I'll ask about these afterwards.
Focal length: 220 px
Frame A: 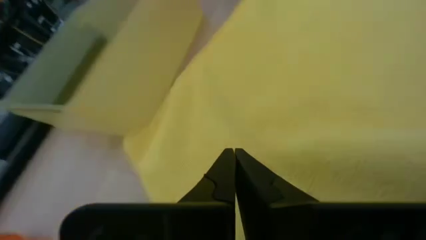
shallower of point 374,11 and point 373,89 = point 373,89
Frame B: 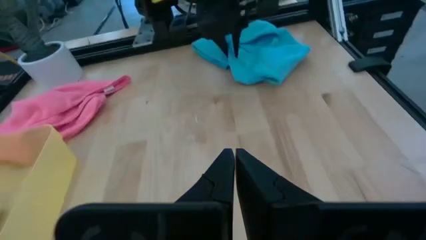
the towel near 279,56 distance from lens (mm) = 390
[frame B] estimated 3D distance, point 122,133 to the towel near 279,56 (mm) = 306
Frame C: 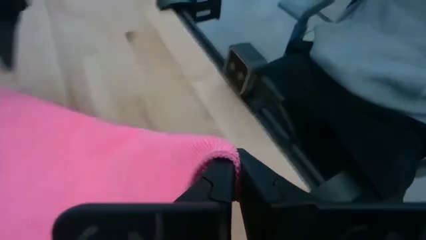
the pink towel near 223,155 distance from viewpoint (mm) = 95
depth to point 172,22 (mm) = 354
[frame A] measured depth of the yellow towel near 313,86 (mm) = 135
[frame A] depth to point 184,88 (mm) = 205
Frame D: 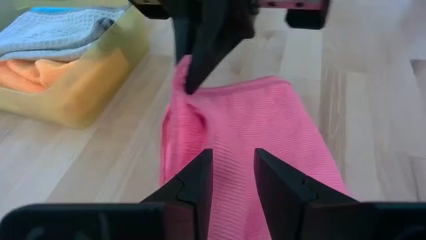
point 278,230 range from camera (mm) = 76
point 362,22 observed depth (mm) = 306
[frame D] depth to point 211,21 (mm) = 158
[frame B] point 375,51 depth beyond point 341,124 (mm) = 265
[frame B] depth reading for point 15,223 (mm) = 219
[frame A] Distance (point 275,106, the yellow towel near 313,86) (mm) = 26
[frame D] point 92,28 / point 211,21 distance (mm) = 166
